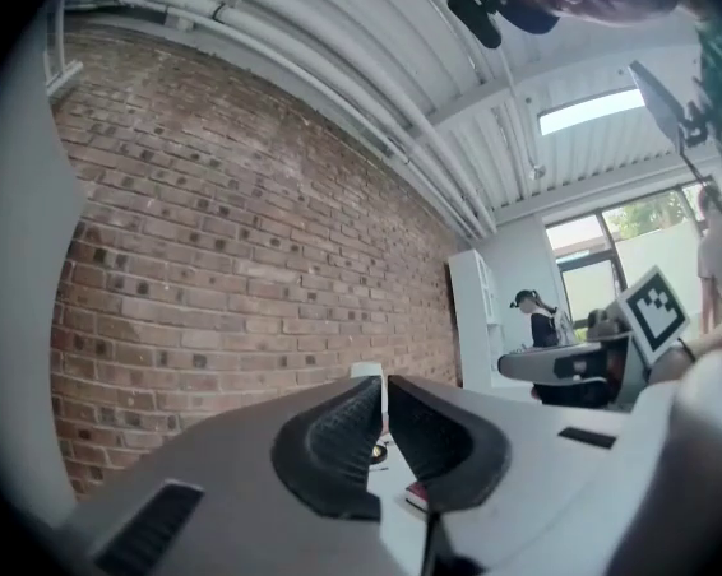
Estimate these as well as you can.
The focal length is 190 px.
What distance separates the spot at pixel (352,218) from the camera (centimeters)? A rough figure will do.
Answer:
About 99 cm
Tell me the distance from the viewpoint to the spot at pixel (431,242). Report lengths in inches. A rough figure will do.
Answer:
About 64 in
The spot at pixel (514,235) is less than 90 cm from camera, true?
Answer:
Nope
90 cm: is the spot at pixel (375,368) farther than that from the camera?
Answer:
Nope
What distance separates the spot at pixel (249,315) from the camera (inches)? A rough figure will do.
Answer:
About 23 in
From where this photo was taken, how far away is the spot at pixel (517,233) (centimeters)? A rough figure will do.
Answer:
About 210 cm
